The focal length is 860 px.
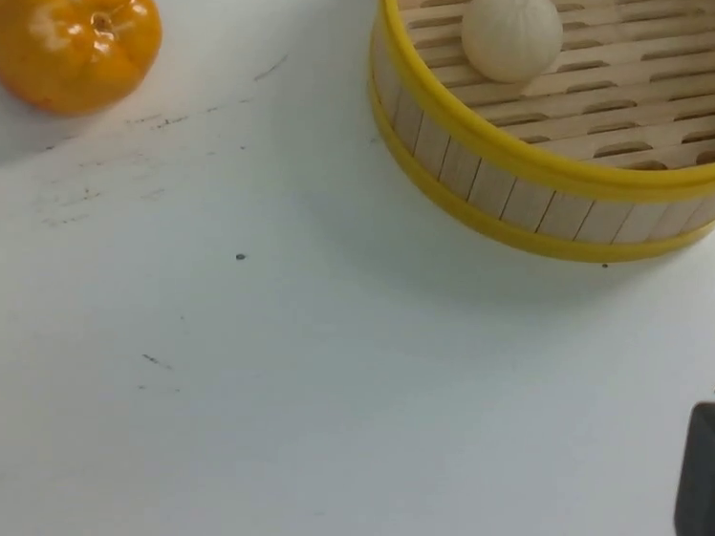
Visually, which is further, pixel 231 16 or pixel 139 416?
pixel 231 16

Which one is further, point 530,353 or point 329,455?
point 530,353

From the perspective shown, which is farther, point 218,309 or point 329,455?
point 218,309

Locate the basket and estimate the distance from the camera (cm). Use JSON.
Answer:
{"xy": [558, 174], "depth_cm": 35.8}

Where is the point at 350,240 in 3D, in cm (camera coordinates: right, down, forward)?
(-0.3, -1.3, 41.2)

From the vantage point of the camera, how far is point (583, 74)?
424 mm

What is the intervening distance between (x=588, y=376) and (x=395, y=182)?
134mm

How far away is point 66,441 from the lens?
1.153 ft

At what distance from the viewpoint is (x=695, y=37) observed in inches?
17.48

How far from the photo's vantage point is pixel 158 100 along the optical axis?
44.3 centimetres

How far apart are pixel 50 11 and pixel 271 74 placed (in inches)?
4.76

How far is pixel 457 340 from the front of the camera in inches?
15.33

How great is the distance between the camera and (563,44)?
43.5cm

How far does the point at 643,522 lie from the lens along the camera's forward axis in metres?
0.353

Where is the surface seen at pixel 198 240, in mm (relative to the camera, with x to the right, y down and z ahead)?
(-73, -13, 404)

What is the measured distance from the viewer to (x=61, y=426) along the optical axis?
35.4 cm

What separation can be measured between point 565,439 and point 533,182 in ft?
0.366

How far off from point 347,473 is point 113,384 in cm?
10.3
